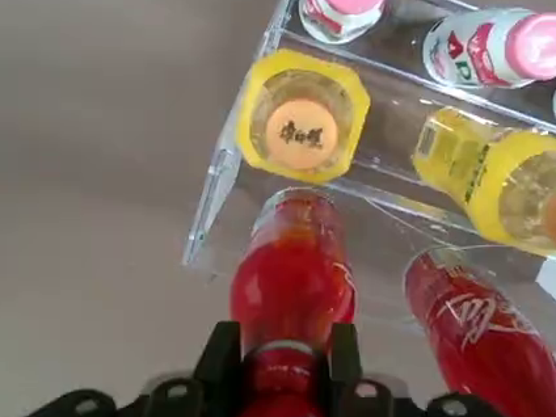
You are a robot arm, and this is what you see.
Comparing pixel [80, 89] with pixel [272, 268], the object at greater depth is pixel [80, 89].
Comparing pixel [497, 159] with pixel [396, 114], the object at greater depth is pixel [396, 114].
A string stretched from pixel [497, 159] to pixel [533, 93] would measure 281 mm.
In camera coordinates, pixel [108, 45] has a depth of 494 mm.
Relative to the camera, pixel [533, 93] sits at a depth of 480 mm.
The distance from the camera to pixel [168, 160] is 522 mm.
